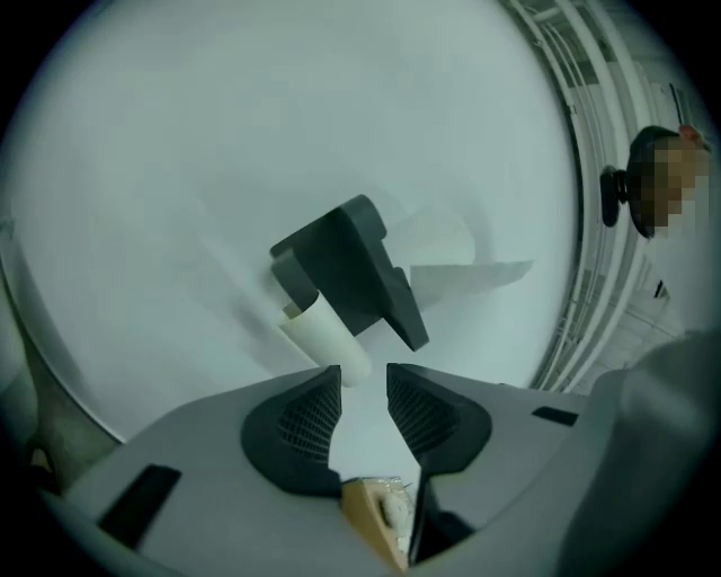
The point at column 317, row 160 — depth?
Depth: 16.3 centimeters.

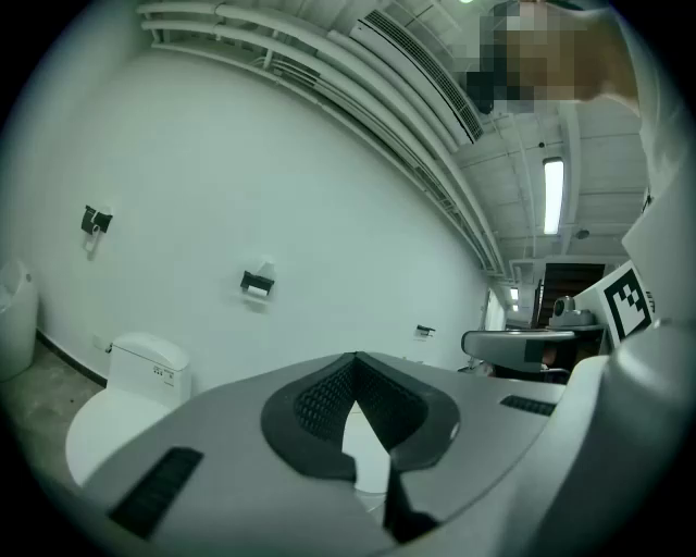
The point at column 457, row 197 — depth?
Depth: 151.3 centimeters.

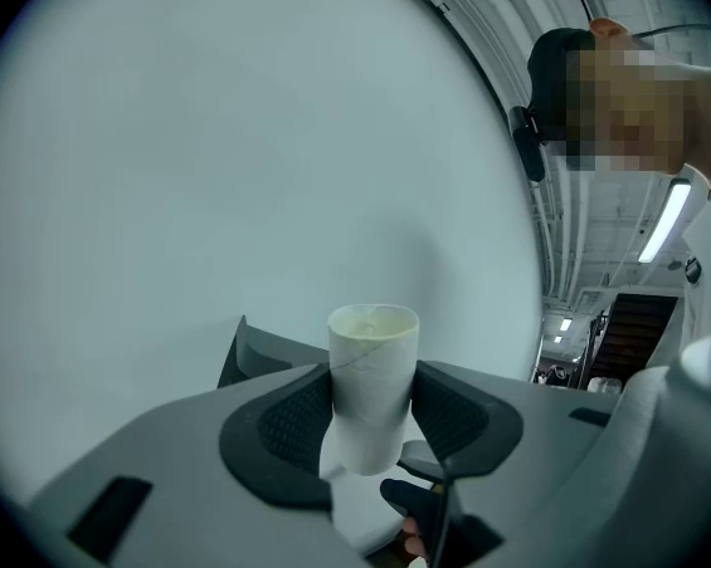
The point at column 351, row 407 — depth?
Depth: 8.3 centimeters.

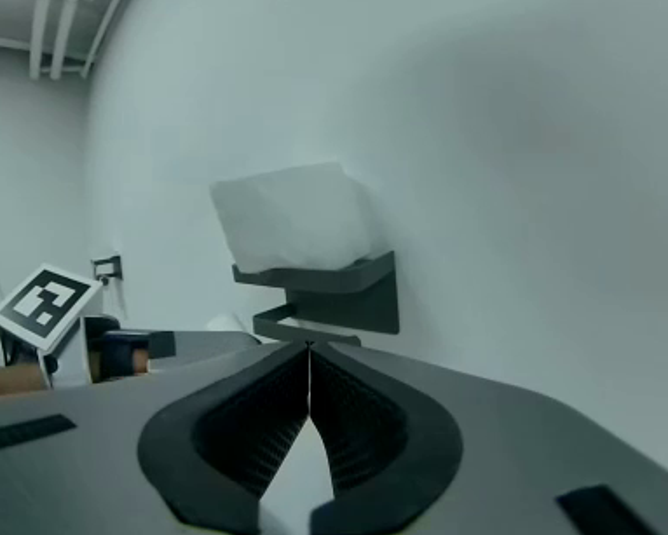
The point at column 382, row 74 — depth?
Depth: 24.0 centimeters.

